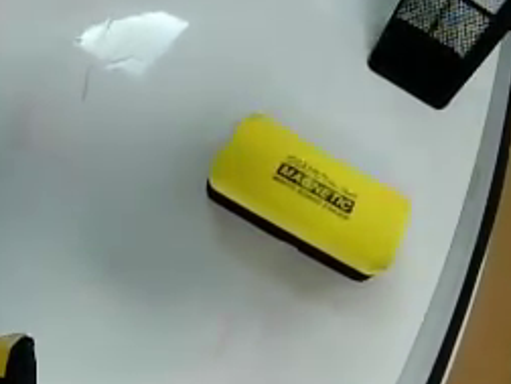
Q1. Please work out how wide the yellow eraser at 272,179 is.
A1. 5.2 cm

